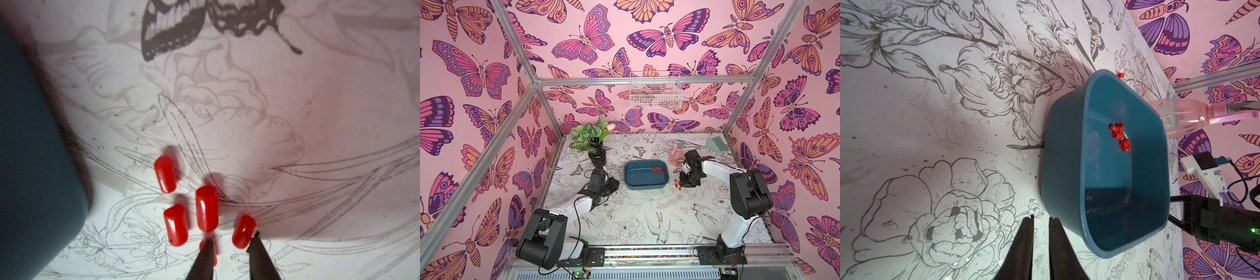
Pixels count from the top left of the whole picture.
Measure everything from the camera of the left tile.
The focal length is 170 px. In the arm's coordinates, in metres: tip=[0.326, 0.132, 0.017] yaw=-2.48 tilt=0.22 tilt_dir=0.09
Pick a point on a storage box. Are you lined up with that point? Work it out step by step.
Storage box: at (30, 159)
Spot straight below the gripper: (234, 242)
Gap right in the picture ≈ -0.093 m
Gap up in the picture ≈ 0.048 m
Picture right, in the arm's axes = (cos(yaw), sin(yaw)) = (cos(-2.48), sin(-2.48)) = (-0.789, -0.614)
Picture up, in the arm's axes = (-sin(yaw), cos(yaw)) = (0.614, -0.789)
Move = gap right × picture right + gap up × picture up = -0.093 × (-0.789, -0.614) + 0.048 × (0.614, -0.789) = (0.103, 0.019) m
New position = tip + move = (0.326, 0.132) + (0.103, 0.019) = (0.429, 0.151) m
Distance to move = √(0.103² + 0.019²) = 0.105 m
Lined up (within 0.02 m)? 0.105 ≥ 0.02, so no
